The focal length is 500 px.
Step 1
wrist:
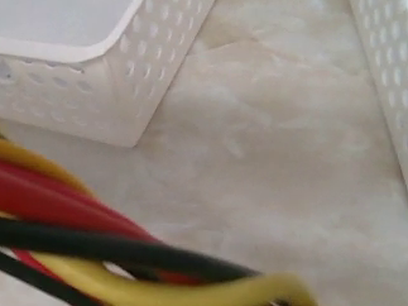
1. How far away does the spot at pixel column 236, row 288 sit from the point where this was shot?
0.062 m
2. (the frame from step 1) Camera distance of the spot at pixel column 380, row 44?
0.275 m
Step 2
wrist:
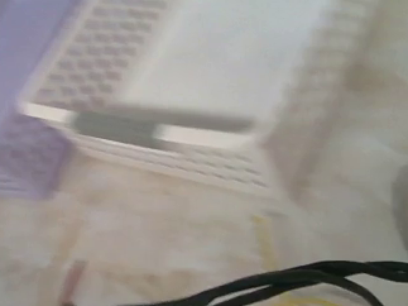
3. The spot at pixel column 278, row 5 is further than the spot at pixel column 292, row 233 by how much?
0.126 m
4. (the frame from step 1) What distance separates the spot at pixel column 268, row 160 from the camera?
0.276 m
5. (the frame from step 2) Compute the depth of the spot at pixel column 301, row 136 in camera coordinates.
0.323 m
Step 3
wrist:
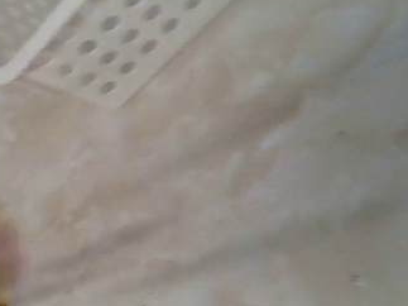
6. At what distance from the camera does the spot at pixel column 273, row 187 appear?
0.222 m
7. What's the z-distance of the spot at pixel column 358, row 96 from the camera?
0.214 m
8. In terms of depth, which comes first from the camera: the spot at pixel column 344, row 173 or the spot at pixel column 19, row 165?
the spot at pixel column 344, row 173
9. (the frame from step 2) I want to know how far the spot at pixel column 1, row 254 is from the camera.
0.403 m
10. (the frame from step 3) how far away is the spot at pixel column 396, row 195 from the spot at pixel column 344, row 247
0.027 m
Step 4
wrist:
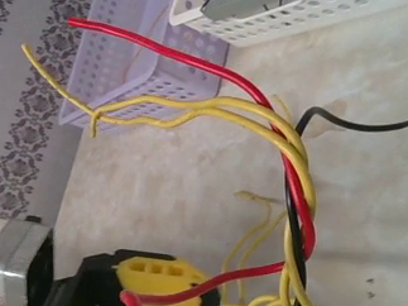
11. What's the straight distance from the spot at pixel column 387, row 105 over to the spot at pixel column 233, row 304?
0.181 m
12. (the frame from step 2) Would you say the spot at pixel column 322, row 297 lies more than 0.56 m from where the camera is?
no
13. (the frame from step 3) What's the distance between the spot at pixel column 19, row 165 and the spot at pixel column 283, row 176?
0.180 m
